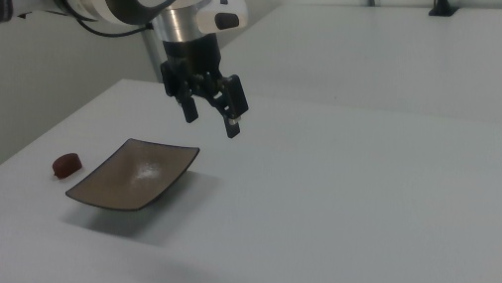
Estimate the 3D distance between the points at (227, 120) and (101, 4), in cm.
26.5
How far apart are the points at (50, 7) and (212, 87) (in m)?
0.24
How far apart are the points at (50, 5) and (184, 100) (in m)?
0.26
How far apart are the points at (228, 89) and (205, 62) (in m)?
0.05
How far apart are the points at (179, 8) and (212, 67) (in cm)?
10.4
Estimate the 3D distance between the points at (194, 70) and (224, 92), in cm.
5.1
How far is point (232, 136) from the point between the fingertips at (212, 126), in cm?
5.0
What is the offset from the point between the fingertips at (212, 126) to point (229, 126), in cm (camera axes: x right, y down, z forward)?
3.3, 0.1, -4.3
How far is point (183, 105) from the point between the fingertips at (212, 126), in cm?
5.7
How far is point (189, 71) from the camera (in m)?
0.85
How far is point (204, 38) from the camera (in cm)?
84.3
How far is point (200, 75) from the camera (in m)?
0.87
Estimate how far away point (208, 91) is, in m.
0.88
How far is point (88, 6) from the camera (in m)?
0.71
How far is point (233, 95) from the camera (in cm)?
86.2
